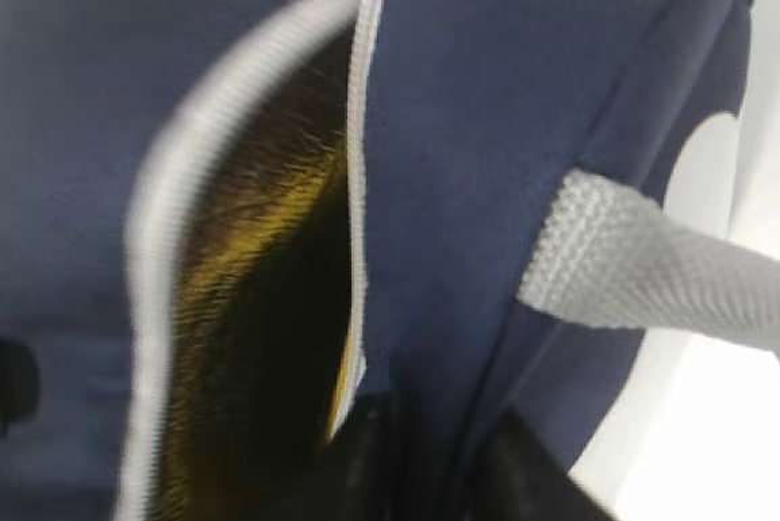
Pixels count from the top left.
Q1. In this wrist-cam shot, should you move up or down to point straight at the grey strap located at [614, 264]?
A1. Up

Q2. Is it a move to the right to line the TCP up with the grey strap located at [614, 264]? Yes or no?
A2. Yes

